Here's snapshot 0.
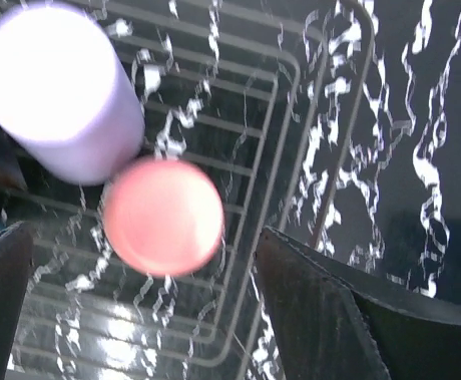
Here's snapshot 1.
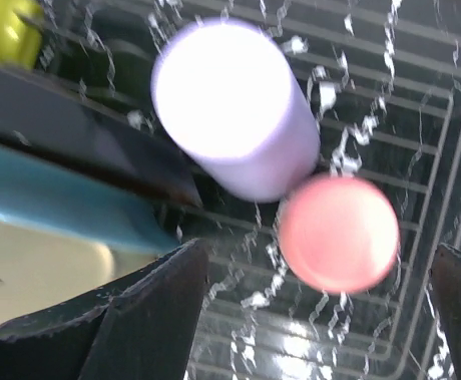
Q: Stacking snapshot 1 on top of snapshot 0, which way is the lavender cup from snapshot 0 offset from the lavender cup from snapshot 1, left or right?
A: Left
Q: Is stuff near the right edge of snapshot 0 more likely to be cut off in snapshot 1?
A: Yes
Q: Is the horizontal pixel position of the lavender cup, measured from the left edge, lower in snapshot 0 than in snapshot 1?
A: Yes
